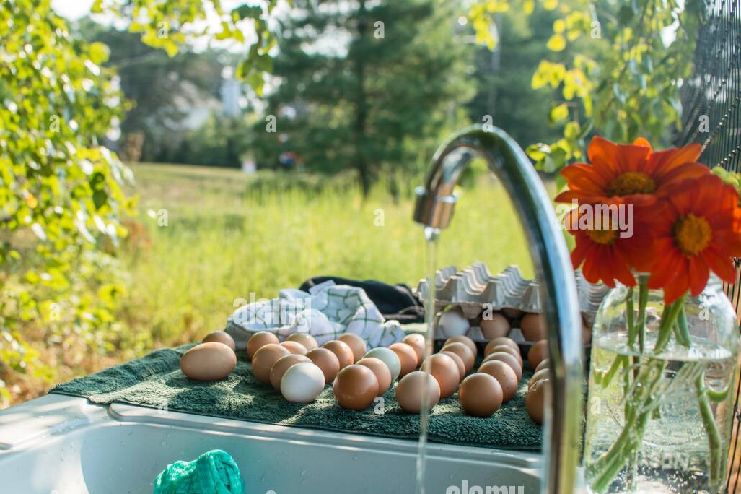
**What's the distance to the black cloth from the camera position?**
About 1.73 m.

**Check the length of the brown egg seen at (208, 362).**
About 0.06 m.

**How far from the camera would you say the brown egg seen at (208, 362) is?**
About 1.40 m.

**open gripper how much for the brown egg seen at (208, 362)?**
About 0.04 m.

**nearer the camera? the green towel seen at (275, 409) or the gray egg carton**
The green towel.

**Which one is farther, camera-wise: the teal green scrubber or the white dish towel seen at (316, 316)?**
The white dish towel.

